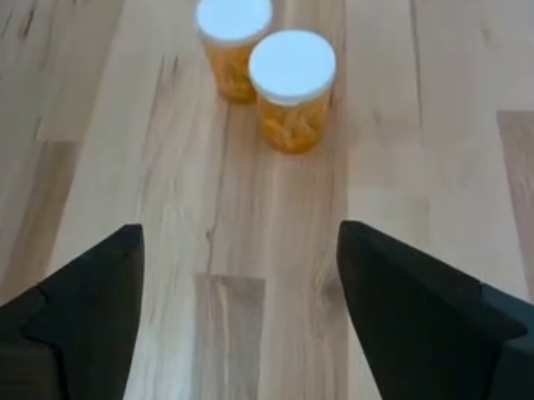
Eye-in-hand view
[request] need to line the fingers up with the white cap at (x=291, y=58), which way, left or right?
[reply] right
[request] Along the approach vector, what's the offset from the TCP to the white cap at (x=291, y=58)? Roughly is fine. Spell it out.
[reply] seventeen centimetres
